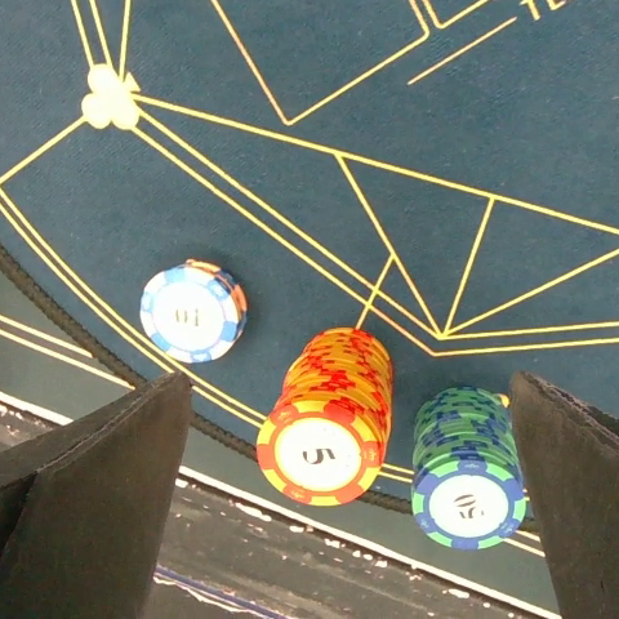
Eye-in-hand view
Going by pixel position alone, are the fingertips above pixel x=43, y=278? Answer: no
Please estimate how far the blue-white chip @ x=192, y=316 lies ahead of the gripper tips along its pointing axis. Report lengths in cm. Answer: 7.0 centimetres
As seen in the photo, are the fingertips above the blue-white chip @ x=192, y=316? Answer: no
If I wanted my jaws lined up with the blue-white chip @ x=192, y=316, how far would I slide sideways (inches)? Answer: 2.4 inches to the left
